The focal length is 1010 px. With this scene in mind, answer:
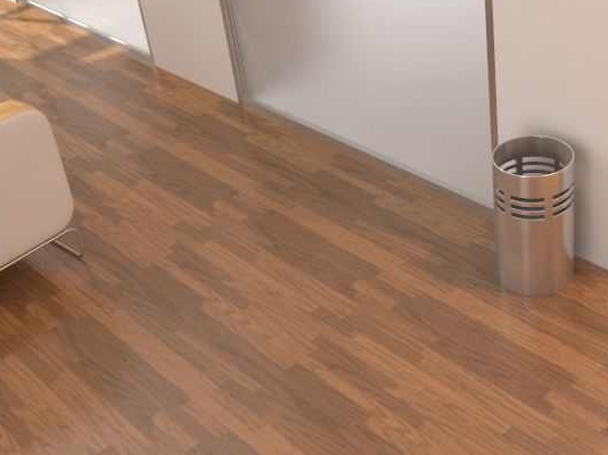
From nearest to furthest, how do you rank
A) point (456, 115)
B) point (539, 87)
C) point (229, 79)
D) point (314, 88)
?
1. point (539, 87)
2. point (456, 115)
3. point (314, 88)
4. point (229, 79)

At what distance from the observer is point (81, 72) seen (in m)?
5.13

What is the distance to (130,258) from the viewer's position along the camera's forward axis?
3.69m

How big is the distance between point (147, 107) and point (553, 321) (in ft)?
7.71

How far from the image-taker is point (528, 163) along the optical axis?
320cm

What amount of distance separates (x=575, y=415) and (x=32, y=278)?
1966mm

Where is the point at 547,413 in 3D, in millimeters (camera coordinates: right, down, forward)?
(669, 511, 2788)

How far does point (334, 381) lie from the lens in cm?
301

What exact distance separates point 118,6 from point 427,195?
7.25ft

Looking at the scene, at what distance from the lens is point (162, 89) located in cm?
484

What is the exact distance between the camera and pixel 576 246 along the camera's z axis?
3320 mm

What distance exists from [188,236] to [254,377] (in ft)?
2.78

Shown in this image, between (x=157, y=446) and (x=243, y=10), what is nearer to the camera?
(x=157, y=446)

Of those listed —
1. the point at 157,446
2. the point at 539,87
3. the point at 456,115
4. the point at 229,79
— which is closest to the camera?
the point at 157,446

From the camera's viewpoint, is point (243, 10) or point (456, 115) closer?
point (456, 115)

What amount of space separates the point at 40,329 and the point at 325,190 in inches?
46.1

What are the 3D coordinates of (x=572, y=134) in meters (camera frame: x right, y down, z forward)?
(0.83, -0.29, 3.10)

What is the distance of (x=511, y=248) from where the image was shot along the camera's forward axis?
10.3 feet

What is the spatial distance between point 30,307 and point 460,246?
4.90 ft

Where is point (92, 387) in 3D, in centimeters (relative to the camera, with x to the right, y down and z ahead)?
(-64, 49, 314)

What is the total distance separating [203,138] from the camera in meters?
4.38

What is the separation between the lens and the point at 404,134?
3791 mm
